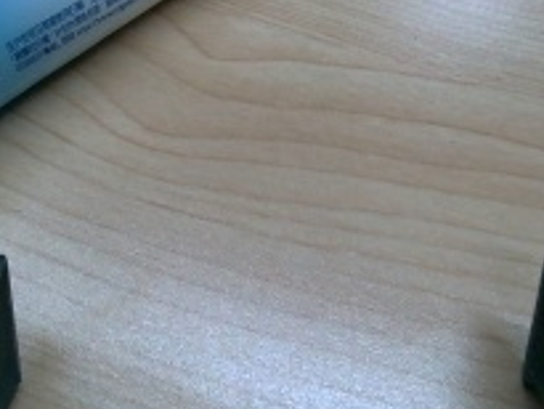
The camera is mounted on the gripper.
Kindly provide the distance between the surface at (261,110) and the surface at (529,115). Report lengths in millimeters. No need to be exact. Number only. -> 60
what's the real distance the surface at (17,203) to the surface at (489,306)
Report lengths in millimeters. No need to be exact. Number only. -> 95
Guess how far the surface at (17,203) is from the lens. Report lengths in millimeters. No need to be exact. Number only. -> 114
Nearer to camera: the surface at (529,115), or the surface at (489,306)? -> surface at (489,306)
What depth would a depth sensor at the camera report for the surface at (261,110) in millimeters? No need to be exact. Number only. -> 131
